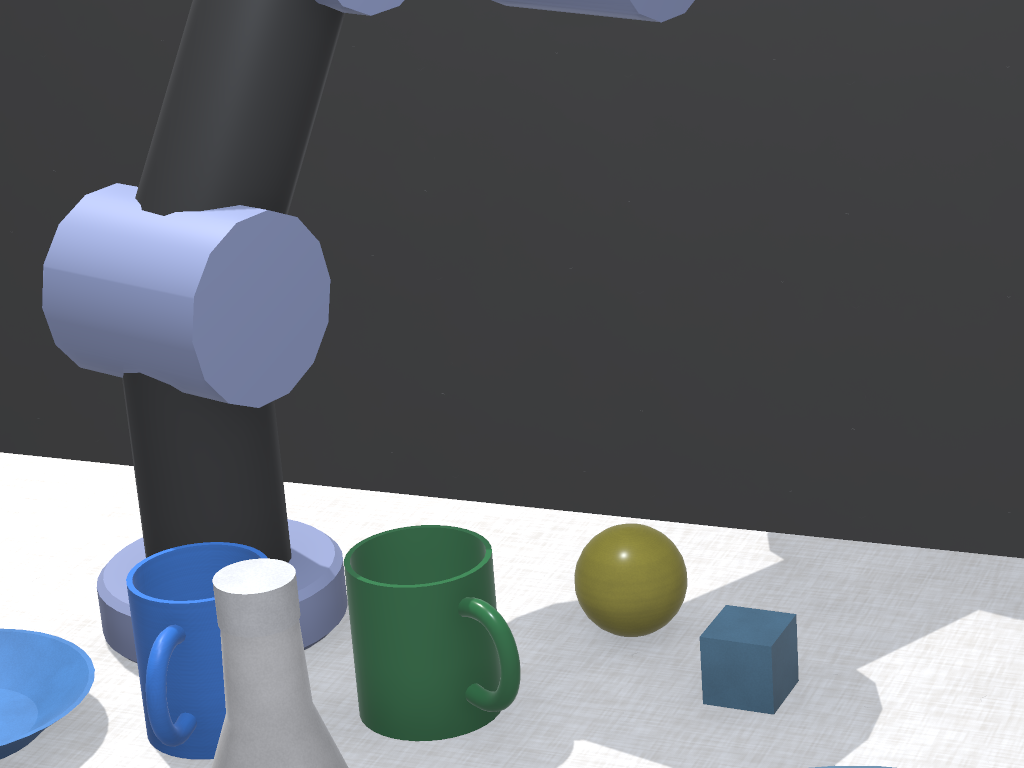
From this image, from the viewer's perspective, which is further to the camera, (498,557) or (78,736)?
(498,557)

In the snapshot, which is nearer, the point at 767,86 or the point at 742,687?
the point at 742,687

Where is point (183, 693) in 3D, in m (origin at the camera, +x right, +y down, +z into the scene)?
(-0.161, 0.152, 1.287)

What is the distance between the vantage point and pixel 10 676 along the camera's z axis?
4.537 feet

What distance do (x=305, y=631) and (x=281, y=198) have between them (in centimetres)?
23.1

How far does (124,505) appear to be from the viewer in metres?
1.609

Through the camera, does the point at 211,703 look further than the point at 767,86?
No

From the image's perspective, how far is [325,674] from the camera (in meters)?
1.377

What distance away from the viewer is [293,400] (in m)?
1.762

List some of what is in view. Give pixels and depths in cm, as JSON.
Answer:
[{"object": "ball", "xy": [630, 580], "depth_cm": 135.8}]

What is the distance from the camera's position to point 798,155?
155.7 cm

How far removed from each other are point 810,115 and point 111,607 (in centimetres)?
50.0

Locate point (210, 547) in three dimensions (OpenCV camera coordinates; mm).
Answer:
(-153, 83, 1333)

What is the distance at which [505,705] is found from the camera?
1276 mm

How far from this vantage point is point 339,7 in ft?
4.471

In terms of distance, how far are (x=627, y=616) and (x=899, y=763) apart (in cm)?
18.0

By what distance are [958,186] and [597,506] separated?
331 mm

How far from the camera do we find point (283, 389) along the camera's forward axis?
1368mm
